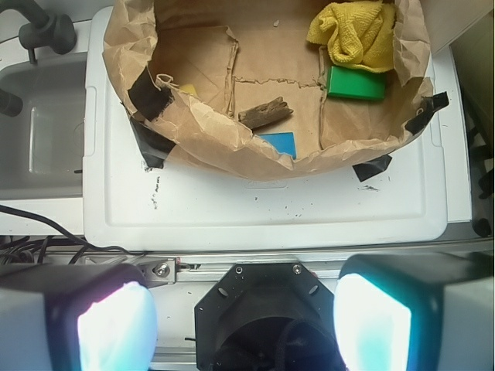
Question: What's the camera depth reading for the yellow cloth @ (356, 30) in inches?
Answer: 9.1

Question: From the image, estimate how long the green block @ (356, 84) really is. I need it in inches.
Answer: 2.5

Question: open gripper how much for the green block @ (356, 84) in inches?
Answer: 1.2

